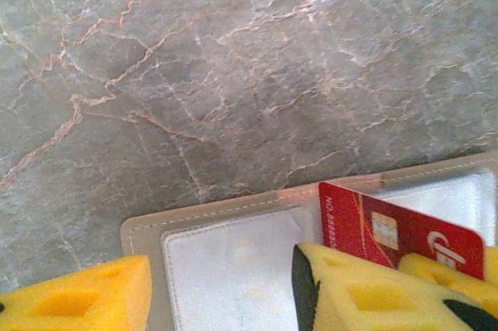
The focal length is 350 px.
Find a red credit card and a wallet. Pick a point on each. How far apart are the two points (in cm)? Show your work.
Red credit card: at (365, 227), depth: about 11.8 cm
Wallet: at (219, 255), depth: about 13.5 cm
Offset across the image: about 5.1 cm
Depth offset = 13.5 - 11.8 = 1.7 cm
Distance = sqrt(offset across the image^2 + depth offset^2) = sqrt(5.1^2 + 1.7^2) = 5.4 cm
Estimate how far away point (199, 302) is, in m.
0.14
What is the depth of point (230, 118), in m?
0.13
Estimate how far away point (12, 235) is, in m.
0.12
